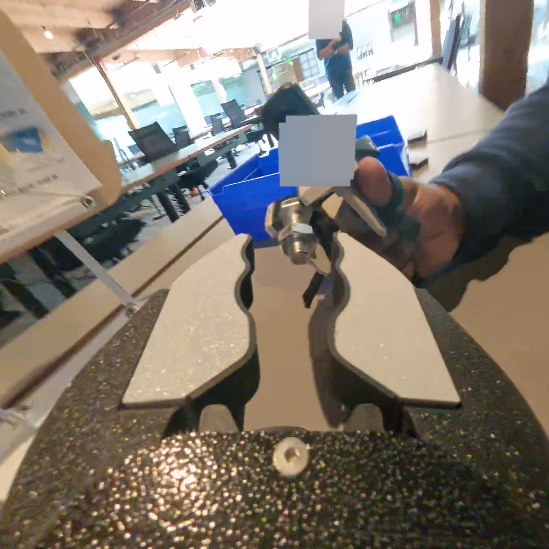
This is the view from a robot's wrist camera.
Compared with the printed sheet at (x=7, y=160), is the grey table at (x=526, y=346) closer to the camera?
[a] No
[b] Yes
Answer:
[b]
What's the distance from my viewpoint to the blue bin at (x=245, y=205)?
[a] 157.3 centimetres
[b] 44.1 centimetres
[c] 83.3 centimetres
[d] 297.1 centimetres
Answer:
[b]
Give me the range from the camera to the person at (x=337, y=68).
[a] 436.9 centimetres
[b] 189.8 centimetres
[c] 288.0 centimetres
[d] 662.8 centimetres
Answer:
[a]
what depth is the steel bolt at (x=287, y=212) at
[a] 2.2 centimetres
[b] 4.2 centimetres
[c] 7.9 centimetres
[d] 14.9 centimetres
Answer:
[d]
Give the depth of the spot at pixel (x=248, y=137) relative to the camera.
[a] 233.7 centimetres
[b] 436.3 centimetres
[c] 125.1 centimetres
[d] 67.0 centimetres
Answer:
[b]
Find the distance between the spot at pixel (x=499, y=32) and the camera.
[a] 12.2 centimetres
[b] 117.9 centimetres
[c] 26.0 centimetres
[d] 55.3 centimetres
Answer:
[b]
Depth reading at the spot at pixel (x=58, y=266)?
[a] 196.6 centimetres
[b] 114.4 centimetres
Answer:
[a]
